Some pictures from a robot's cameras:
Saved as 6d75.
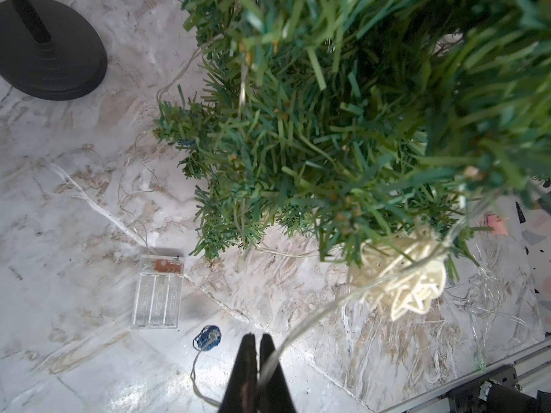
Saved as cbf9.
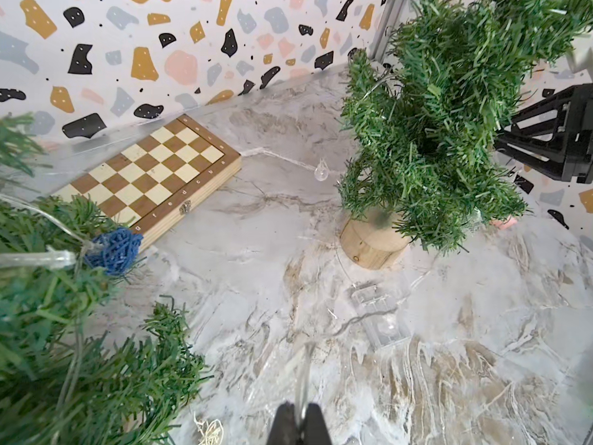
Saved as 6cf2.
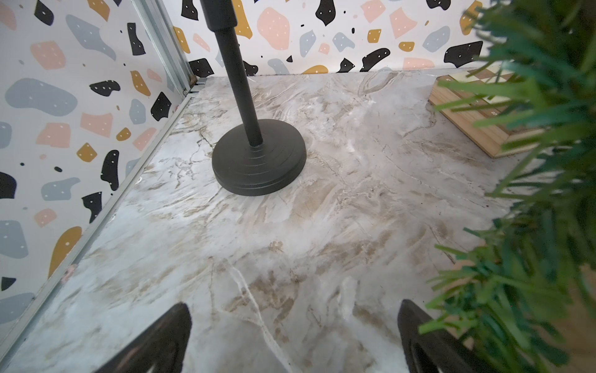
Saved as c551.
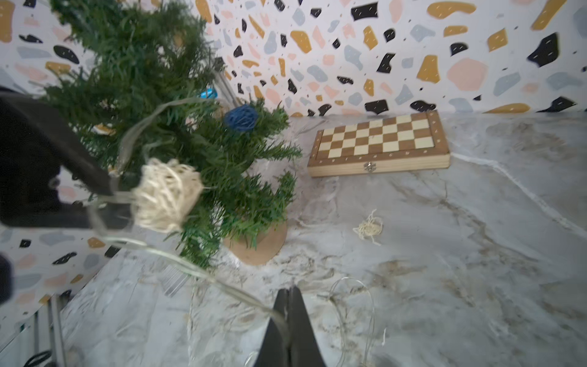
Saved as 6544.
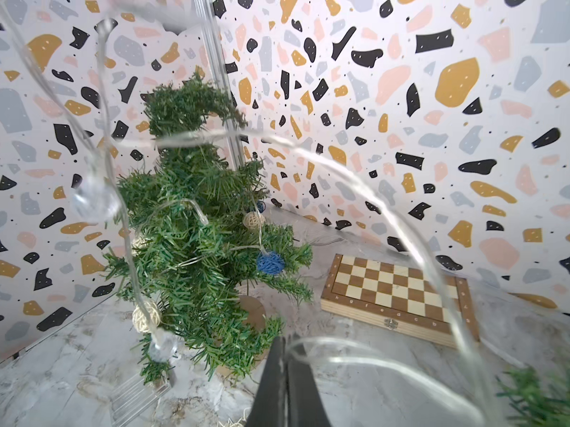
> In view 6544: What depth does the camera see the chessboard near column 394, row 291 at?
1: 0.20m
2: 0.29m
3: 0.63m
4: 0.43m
4
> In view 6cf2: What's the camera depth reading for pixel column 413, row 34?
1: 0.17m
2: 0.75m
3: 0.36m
3
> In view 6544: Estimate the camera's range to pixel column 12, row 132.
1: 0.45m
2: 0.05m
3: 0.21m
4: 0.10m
1
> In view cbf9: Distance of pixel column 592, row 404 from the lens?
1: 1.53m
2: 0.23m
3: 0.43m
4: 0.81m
3
